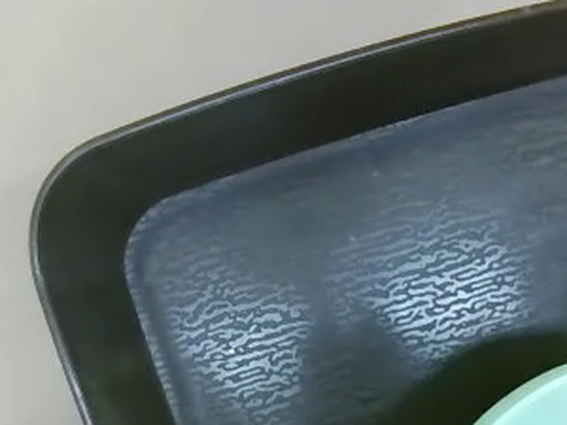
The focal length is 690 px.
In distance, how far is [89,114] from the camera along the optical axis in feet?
0.67

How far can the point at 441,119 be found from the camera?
0.21m

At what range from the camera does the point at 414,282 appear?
207mm

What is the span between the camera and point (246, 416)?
0.20 meters

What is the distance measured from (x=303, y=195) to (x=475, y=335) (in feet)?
0.23

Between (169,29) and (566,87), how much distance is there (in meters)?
0.13

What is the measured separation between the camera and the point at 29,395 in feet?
0.66

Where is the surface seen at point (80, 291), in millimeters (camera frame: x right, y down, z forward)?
(-59, 22, 192)

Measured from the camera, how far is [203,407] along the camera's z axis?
19.9 centimetres

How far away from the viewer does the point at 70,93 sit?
20.5 cm

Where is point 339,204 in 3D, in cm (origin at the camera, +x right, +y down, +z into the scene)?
(1.7, -0.2, 20.7)

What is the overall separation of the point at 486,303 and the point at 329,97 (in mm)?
81

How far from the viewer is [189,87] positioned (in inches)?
8.12

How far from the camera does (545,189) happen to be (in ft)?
0.70

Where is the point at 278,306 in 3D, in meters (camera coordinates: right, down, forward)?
(-0.002, 0.028, 0.203)

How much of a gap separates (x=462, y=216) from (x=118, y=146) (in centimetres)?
10.6

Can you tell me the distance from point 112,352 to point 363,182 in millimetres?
91

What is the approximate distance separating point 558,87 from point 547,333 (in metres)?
0.08
